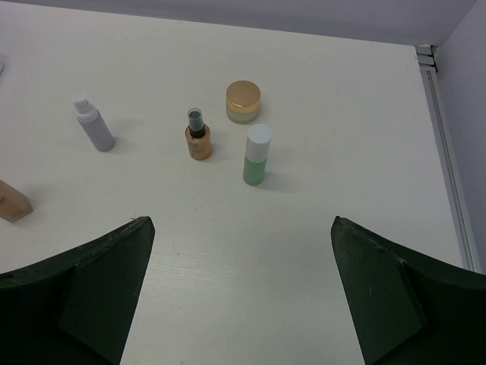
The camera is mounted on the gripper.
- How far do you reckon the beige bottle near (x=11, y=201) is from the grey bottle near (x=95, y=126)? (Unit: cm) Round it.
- 14 centimeters
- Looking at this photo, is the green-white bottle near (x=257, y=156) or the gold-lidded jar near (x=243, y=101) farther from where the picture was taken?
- The gold-lidded jar
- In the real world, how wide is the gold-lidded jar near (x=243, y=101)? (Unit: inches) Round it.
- 2 inches
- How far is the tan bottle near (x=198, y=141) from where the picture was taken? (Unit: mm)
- 427 millimeters
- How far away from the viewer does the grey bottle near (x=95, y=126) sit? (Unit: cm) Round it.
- 42 centimeters
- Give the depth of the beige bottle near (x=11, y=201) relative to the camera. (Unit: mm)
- 387 millimeters
